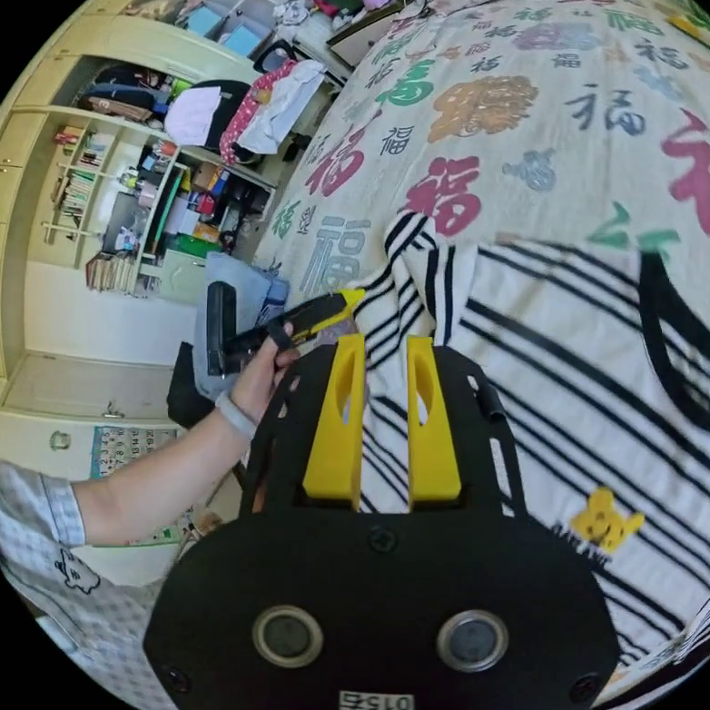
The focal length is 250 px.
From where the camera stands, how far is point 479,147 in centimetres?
22.5

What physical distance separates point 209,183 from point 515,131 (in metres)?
2.012

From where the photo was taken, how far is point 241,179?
5.128ft

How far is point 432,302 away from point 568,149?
0.239 metres

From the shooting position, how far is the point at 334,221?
404 millimetres

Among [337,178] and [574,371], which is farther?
[337,178]

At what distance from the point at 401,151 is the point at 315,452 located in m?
0.427

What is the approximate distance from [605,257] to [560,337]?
0.085 metres

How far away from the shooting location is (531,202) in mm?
186

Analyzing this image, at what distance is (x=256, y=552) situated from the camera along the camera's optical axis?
0.045 metres

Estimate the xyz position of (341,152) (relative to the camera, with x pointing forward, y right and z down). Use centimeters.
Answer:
(42.0, -3.9, -40.5)

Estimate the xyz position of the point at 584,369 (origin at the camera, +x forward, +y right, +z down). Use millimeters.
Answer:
(153, 184, 15)

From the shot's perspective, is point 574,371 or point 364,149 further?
point 364,149

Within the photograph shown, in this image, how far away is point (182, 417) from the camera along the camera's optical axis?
56.9 cm

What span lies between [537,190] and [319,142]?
23.12 inches

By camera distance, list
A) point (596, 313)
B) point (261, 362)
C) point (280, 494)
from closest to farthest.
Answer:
point (280, 494)
point (596, 313)
point (261, 362)

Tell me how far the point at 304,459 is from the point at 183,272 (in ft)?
7.232

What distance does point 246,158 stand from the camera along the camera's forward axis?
87.8cm

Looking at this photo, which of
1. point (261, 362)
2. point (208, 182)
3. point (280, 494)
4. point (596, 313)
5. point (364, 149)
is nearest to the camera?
point (280, 494)

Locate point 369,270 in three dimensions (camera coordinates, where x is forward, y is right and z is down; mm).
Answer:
(338, 18, -117)

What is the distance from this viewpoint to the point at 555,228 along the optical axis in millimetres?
171

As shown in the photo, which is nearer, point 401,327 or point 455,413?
point 455,413

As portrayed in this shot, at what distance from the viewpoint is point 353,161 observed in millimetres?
387
